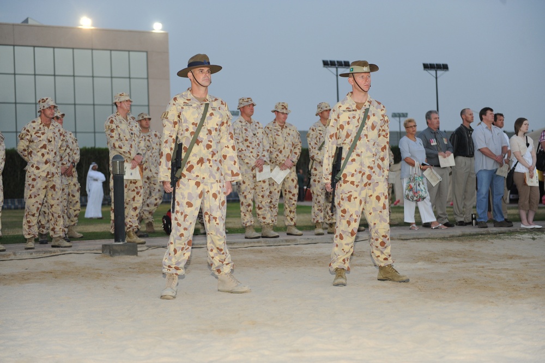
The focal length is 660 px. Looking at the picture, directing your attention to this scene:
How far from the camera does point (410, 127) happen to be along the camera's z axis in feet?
39.1

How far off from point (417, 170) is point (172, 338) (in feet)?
26.3

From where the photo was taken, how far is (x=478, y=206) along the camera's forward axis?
1232cm

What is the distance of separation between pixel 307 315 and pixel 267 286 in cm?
146

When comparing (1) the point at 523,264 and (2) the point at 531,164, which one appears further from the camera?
(2) the point at 531,164

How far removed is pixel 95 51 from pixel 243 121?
118 ft

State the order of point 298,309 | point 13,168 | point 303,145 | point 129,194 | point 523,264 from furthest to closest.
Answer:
point 303,145, point 13,168, point 129,194, point 523,264, point 298,309

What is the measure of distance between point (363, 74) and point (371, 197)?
1242 mm

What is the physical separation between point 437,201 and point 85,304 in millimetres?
8360

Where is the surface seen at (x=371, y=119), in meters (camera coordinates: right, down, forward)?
(1.00, -0.62, 6.70)

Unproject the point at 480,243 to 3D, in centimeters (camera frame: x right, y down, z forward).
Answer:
(315, 94, 1005)

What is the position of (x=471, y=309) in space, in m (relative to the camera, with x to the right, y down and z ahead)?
(1.61, 1.04, 5.36)

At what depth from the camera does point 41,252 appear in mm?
9305

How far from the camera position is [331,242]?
35.0 feet

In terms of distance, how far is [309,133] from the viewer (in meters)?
11.6

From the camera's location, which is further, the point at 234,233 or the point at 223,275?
the point at 234,233

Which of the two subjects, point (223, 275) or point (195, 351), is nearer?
point (195, 351)

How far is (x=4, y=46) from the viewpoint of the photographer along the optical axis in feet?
139

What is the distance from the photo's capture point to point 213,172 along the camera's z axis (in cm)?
623

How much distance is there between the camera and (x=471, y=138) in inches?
504

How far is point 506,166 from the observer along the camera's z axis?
12.3m

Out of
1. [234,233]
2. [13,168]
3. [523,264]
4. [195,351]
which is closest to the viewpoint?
[195,351]

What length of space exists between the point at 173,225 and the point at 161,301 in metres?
0.71
